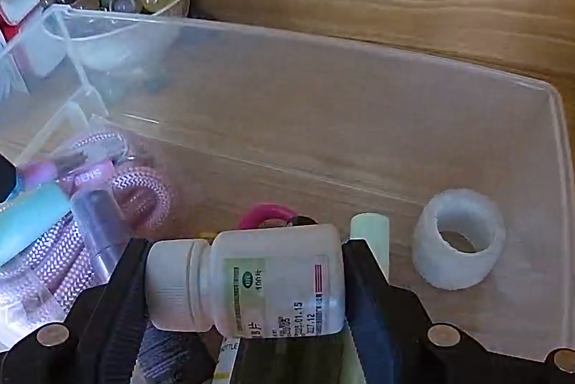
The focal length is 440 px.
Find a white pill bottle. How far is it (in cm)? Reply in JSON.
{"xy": [274, 282], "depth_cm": 9.7}
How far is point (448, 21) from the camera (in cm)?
26.2
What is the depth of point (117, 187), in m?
0.186
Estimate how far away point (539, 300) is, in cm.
10.5
